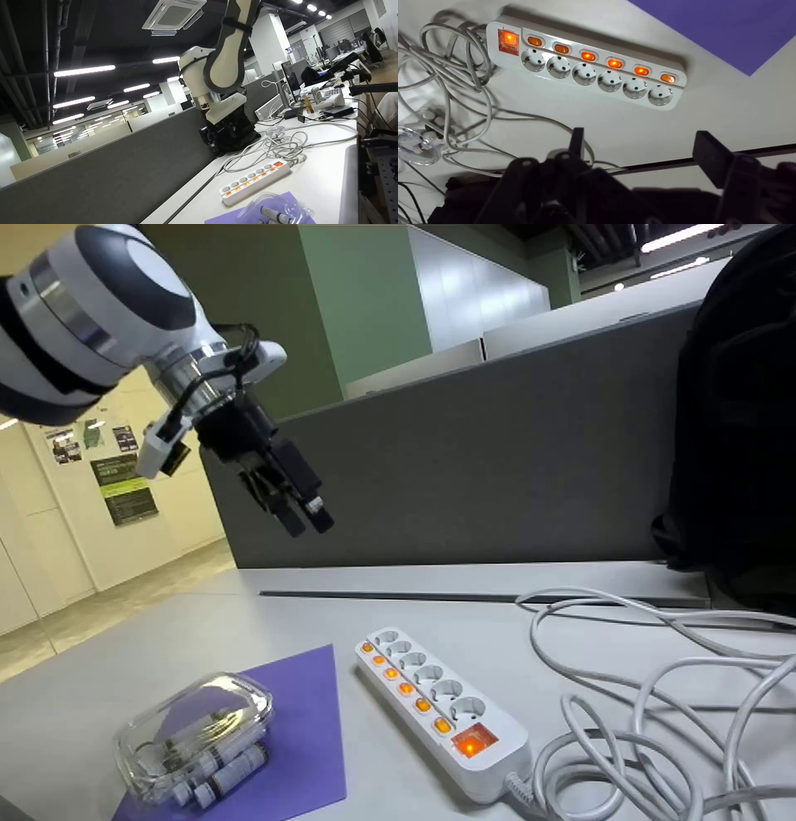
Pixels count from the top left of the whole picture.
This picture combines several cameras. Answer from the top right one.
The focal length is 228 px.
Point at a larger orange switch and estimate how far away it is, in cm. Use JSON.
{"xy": [508, 41], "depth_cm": 34.2}
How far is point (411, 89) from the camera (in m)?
0.456
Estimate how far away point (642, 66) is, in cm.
34.7
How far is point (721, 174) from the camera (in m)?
0.129
